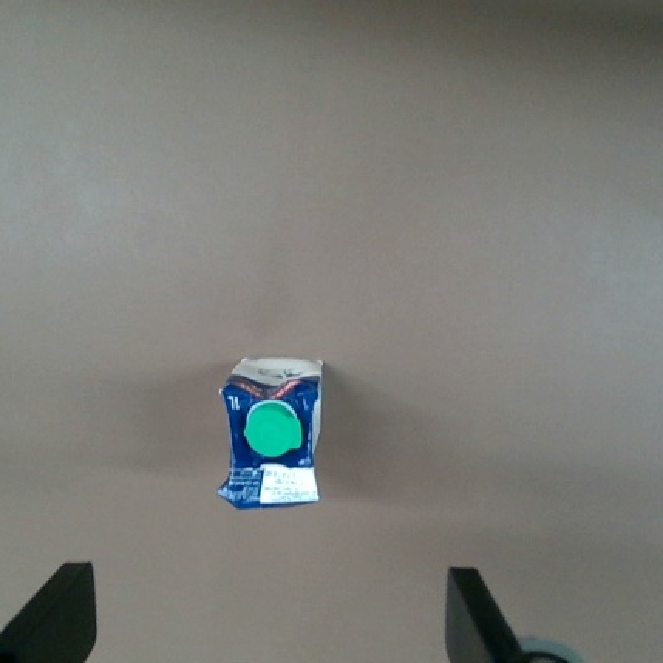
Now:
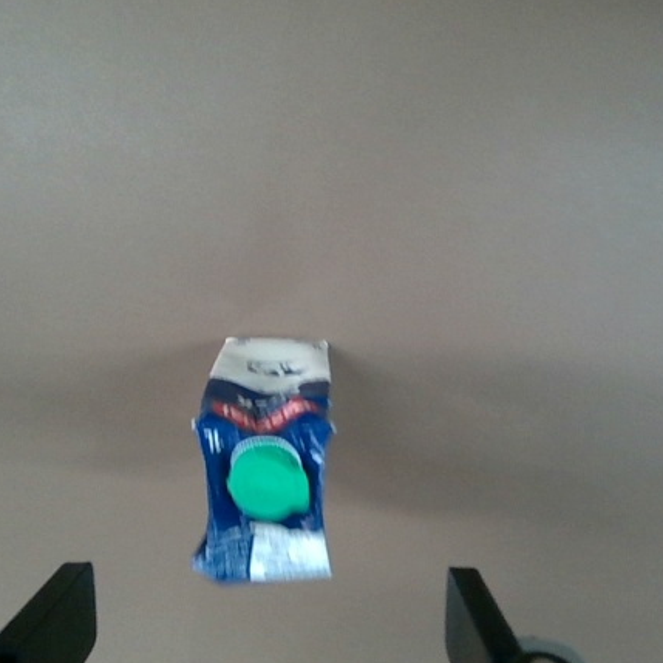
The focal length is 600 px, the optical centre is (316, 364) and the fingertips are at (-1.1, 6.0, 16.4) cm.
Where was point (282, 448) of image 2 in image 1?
[282, 406]
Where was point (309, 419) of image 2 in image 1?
[303, 389]
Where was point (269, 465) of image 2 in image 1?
[274, 418]
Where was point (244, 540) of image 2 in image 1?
[256, 475]
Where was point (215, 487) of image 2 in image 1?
[235, 435]
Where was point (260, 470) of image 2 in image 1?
[267, 421]
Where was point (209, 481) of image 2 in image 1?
[231, 430]
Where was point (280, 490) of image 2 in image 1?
[282, 436]
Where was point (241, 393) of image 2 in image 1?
[254, 384]
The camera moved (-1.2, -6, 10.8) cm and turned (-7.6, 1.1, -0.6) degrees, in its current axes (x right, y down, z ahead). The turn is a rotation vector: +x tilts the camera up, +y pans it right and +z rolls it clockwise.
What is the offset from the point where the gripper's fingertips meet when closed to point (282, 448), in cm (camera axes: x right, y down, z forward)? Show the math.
Match in image 1: (282, 406)
Lens distortion: small
With the camera's turn undone = (282, 406) rotated by (7.6, -1.1, 0.6) degrees = (270, 326)
Shift in y = 326 − 448 = -122 px
Pixels from centre = 326 − 364 = -38 px
Depth = (focal length × move down − pixels from centre × move ahead) / shift = (600 × (-6) − (-38) × 10.8) / (-122) = (-3600 − (-410.4)) / (-122) = -3189.6 / (-122) = 26.1 cm
Right of the camera = (x − centre x) × depth / focal length = (282 − 316) × 26.1 / 600 = -1.5 cm
Down from the camera = (y − centre y) × depth / focal length = (448 − 364) × 26.1 / 600 = 3.7 cm
Offset = (right, down, depth) − fingertips = (-1.5, 3.7, 26.1) − (-1.1, 6.0, 16.4) = (-0.4, -2.3, 9.7) cm
If I closed now, would that point be between the fingertips? no
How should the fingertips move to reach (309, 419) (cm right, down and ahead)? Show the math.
Match in image 1: (303, 389)
Lens distortion: small
With the camera's turn undone = (303, 389) rotated by (7.6, -1.1, 0.6) degrees = (292, 309)
Shift in y = 309 − 419 = -110 px
Pixels from centre = 309 − 364 = -55 px
Depth = (focal length × move down − pixels from centre × move ahead) / shift = (600 × (-6) − (-55) × 10.8) / (-110) = (-3600 − (-594)) / (-110) = -3006 / (-110) = 27.3 cm
Right of the camera = (x − centre x) × depth / focal length = (309 − 316) × 27.3 / 600 = -0.3 cm
Down from the camera = (y − centre y) × depth / focal length = (419 − 364) × 27.3 / 600 = 2.5 cm
Offset = (right, down, depth) − fingertips = (-0.3, 2.5, 27.3) − (-1.1, 6.0, 16.4) = (0.8, -3.5, 10.9) cm
If I closed now, would that point be between the fingertips? no
